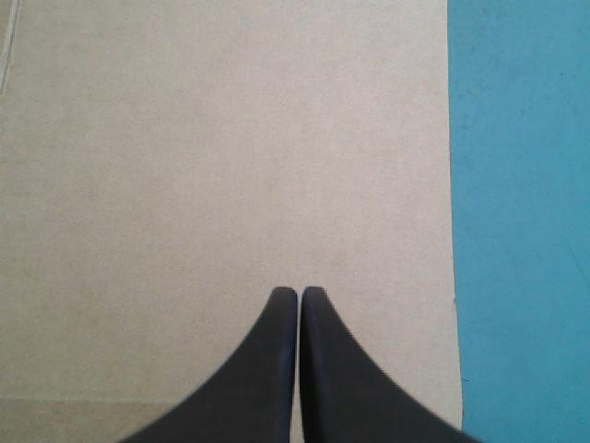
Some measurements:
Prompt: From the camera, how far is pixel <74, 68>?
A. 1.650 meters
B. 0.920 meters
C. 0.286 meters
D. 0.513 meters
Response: C

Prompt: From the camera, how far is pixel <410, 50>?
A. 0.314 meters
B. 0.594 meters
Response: A

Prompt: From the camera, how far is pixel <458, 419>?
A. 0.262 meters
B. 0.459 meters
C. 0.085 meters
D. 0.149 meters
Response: A

